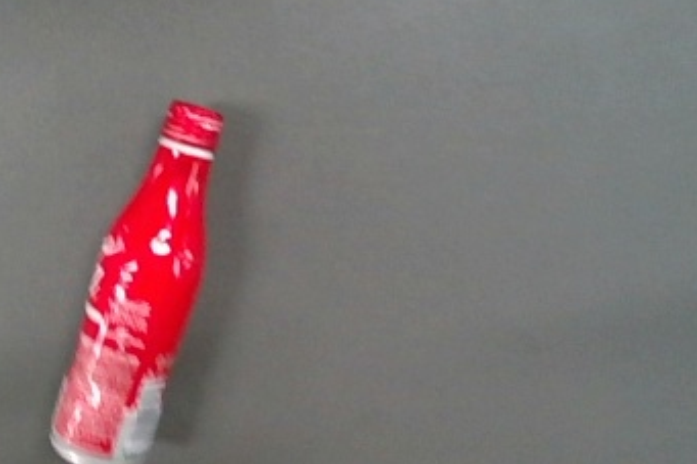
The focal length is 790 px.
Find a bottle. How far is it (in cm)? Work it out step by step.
Pixel: (152, 250)
Edge pixels: (95, 274), (193, 302)
Apparent size = sqrt((193 - 95)^2 + (302 - 274)^2) = 102 px
Real size ≈ 5.0 cm
Distance from the camera = focal length * real size / apparent size = 790 * 5.0 / 102 = 38.7 cm
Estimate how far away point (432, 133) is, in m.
0.402
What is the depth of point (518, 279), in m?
0.417
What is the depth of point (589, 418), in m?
0.434
